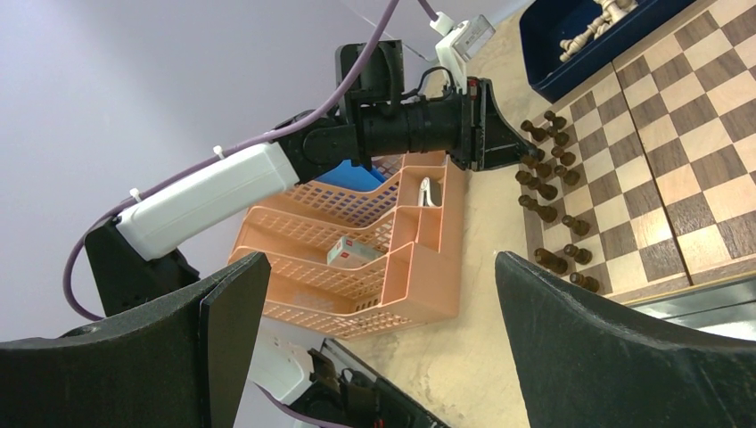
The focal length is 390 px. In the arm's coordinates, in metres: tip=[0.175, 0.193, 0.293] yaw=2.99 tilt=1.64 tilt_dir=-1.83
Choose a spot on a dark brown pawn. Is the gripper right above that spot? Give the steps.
Dark brown pawn: at (581, 254)
Where the gripper would land: (714, 401)
Error right in the picture: about -0.032 m
Error up in the picture: about 0.143 m
Picture right, in the arm's axes = (cos(yaw), sin(yaw)) = (cos(2.99), sin(2.99)) = (-0.989, 0.151)
Picture up, in the arm's axes = (-sin(yaw), cos(yaw)) = (-0.151, -0.989)
Move = error right * picture right + error up * picture up = -0.032 * (-0.989, 0.151) + 0.143 * (-0.151, -0.989) = (0.010, -0.146) m
New position = tip + move = (0.175, 0.193) + (0.010, -0.146) = (0.185, 0.047) m
Distance to move = sqrt(0.010^2 + (-0.146)^2) = 0.146 m
Lined up (within 0.02 m)? 0.146 >= 0.02, so no
